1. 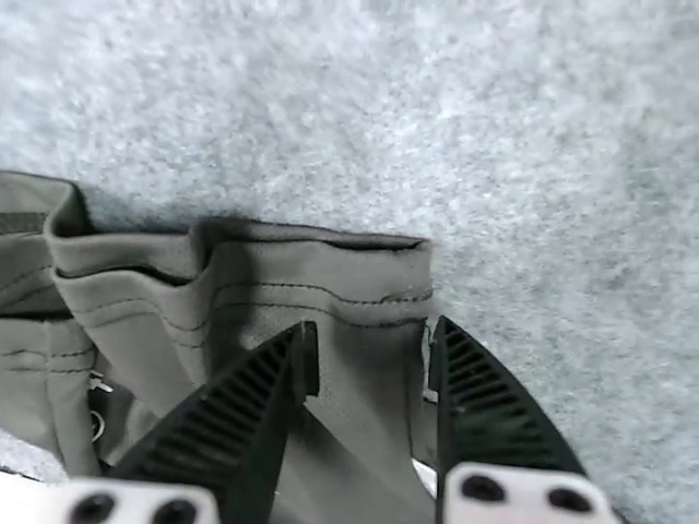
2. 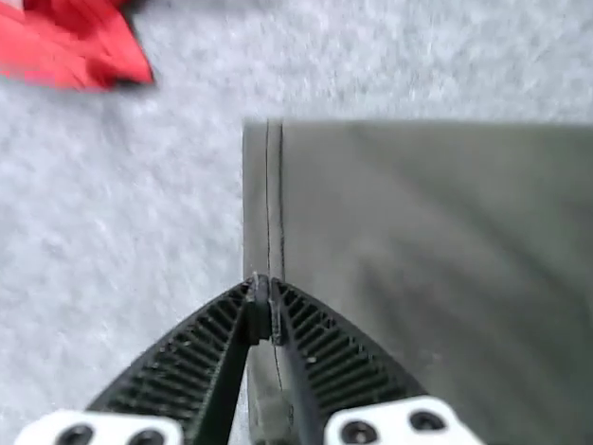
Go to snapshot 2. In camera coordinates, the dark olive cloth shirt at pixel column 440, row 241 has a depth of 0.193 meters.
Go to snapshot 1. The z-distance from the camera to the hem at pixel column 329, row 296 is 0.139 meters.
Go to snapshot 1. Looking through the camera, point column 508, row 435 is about 0.087 meters away.
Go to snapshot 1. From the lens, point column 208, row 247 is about 0.132 meters away.
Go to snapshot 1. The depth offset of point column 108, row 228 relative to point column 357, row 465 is -0.035 meters.
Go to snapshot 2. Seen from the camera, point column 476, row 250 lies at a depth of 0.190 meters.
